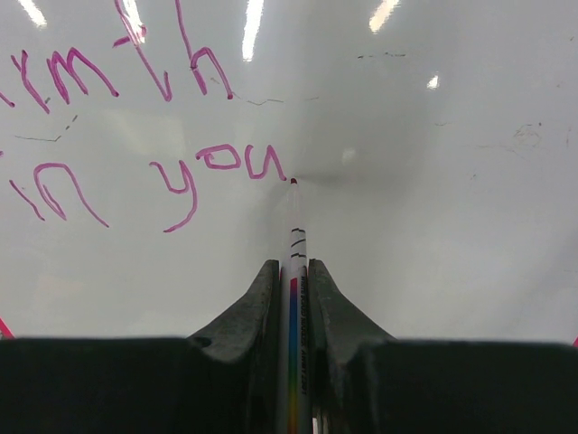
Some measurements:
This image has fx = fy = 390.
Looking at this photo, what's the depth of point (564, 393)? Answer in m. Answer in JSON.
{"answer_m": 0.030}
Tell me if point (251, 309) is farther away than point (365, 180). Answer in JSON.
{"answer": false}
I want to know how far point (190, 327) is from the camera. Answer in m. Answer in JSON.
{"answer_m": 0.278}
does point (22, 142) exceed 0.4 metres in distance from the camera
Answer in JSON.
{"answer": false}
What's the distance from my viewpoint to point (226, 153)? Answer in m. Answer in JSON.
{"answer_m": 0.194}
